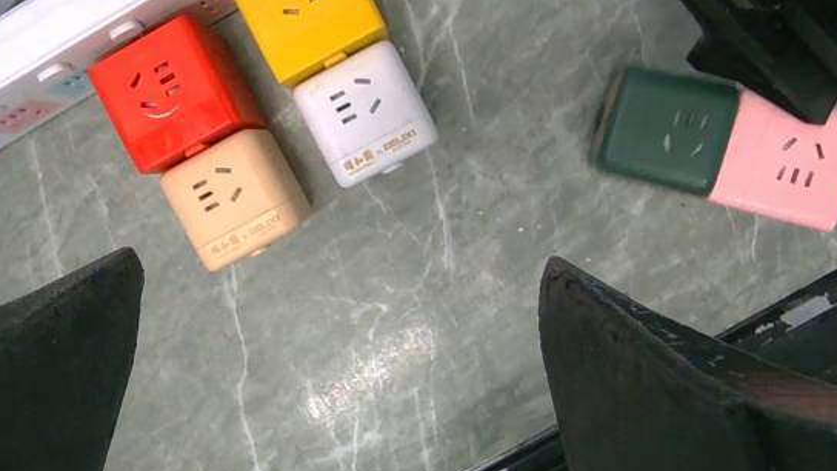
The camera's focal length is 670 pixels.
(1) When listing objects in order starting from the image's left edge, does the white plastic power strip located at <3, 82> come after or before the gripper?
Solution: before
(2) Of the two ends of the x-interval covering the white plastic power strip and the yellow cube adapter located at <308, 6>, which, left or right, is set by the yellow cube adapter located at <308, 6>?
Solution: right
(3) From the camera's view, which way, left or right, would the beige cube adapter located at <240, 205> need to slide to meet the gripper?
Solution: right
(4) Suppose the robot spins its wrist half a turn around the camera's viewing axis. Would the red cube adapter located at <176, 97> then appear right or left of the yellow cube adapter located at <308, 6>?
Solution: right
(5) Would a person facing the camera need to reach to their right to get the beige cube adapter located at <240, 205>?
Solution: yes
